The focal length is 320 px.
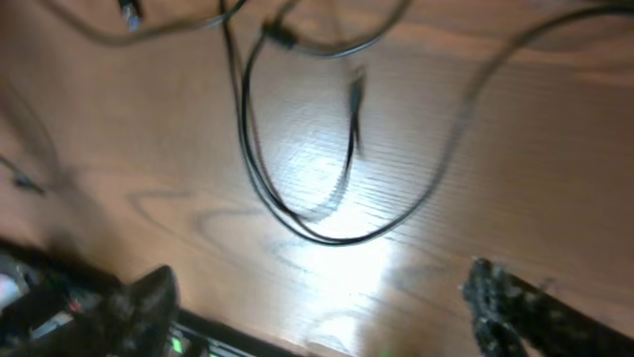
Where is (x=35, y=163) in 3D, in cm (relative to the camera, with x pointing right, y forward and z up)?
(-38.4, 43.8, 1.9)

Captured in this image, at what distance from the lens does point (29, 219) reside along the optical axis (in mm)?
497

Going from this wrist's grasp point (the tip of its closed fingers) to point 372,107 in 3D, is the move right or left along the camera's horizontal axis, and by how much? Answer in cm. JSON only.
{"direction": "right", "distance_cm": 4.9}

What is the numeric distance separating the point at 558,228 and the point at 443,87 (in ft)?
0.479

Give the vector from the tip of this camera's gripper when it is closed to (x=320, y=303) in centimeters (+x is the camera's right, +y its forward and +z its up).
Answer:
(0.7, 27.2, -11.0)

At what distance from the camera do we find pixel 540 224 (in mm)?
257

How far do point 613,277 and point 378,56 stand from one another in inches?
10.10

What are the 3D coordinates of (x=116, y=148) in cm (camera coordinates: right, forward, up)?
(-23.4, 37.7, 3.4)

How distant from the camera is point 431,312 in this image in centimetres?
32.3

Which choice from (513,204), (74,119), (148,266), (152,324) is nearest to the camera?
(152,324)

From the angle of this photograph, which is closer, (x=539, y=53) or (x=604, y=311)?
(x=539, y=53)

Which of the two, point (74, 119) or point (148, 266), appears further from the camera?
point (148, 266)

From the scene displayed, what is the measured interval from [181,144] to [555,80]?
0.334 meters

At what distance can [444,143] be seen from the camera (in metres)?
0.258

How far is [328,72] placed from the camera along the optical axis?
0.873 feet

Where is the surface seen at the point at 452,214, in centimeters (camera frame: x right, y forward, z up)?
(12.0, 27.8, -3.2)

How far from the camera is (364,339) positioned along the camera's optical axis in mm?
366

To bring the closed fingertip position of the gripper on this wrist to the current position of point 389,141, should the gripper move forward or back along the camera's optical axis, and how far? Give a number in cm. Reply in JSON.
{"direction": "forward", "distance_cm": 17.6}

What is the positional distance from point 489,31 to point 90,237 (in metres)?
0.541

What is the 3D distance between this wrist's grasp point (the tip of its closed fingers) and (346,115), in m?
0.202

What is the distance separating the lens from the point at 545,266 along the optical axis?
26.9 centimetres

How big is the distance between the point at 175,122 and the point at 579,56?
0.344 metres

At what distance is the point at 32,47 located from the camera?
0.360m

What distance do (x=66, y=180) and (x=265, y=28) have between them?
14.20 inches

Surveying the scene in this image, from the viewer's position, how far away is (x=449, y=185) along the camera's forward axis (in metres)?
0.269

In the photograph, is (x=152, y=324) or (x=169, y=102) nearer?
(x=152, y=324)

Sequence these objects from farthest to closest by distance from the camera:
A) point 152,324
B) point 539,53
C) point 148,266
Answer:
point 148,266 > point 539,53 > point 152,324
